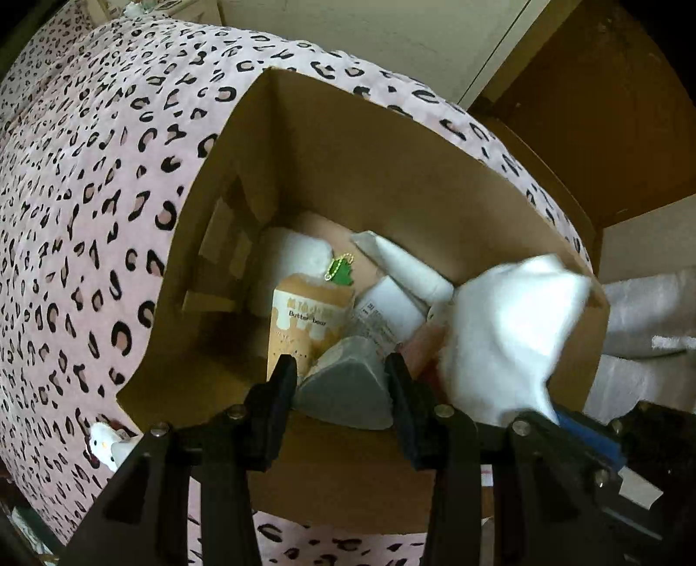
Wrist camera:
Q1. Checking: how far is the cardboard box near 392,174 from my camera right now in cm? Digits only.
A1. 12.2

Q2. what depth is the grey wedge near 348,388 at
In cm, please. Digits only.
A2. 9.1

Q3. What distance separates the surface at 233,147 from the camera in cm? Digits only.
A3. 8.5

